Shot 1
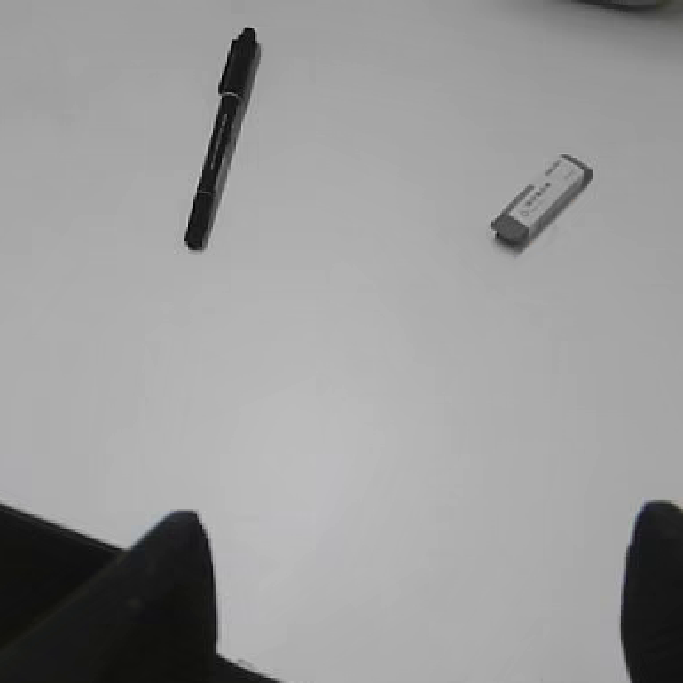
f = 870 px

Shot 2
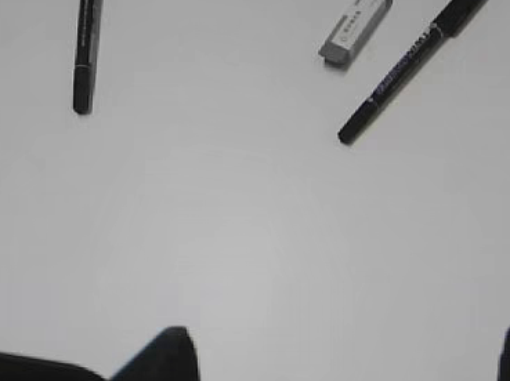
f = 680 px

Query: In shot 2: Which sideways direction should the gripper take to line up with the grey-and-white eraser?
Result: right
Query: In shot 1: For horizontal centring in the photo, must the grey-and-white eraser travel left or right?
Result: left
